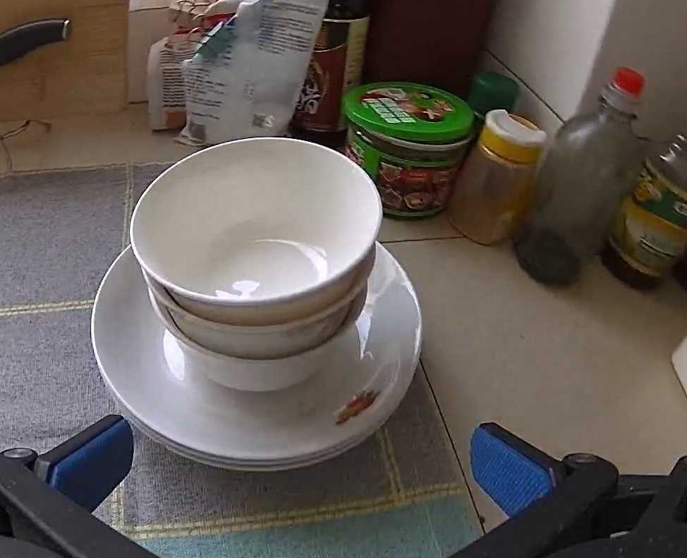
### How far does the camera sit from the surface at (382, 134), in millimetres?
About 379 millimetres from the camera.

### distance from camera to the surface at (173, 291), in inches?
Around 7.8 inches.

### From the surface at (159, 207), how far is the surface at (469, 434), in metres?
Estimated: 0.213 metres.

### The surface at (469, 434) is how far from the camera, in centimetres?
Around 29.6 centimetres.

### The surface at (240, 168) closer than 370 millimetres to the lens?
yep

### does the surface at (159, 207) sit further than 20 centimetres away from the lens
yep

